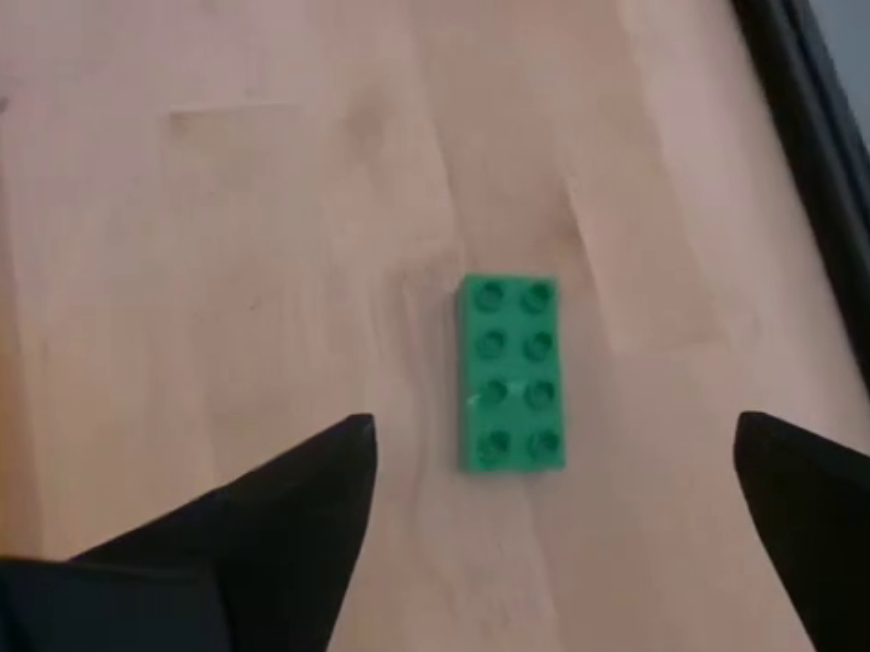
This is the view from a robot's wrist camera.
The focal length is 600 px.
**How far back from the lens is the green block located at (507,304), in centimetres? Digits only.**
18.3

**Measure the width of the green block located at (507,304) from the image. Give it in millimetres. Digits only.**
30

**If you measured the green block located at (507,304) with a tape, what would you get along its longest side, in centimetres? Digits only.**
5.9

